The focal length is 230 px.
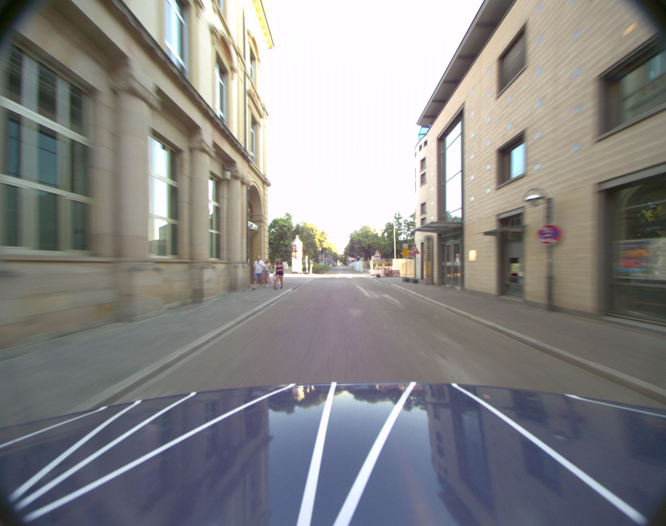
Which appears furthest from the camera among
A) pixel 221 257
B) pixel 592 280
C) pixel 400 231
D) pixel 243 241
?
pixel 400 231

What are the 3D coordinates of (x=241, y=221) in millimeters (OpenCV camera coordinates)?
(-4779, -2284, 12052)

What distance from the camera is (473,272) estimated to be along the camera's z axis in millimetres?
10956

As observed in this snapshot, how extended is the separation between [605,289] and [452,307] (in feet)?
12.9

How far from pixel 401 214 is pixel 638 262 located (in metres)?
57.9

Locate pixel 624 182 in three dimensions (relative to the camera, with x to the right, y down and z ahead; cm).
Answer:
(644, -184, 518)

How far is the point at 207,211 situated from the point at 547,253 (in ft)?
37.6

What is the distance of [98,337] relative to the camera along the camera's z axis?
4942 mm

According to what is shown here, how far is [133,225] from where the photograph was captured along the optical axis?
18.8 ft

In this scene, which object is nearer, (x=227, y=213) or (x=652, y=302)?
(x=652, y=302)

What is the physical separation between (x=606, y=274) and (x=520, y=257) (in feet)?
9.28

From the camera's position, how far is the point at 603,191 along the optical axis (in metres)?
5.57

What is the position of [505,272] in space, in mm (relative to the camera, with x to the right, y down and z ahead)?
(6714, 263, 9152)

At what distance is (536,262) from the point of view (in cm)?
743

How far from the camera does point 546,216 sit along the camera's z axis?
6.94 m

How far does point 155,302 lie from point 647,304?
476 inches

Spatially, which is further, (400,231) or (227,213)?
(400,231)

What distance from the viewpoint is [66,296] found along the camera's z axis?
456 centimetres

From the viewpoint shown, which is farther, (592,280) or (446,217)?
(446,217)

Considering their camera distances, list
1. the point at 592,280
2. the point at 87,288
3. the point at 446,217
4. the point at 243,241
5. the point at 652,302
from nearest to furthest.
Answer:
the point at 87,288, the point at 592,280, the point at 652,302, the point at 243,241, the point at 446,217

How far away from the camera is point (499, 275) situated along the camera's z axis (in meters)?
9.24

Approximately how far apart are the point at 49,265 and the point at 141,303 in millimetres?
1783

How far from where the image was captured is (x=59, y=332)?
4424mm
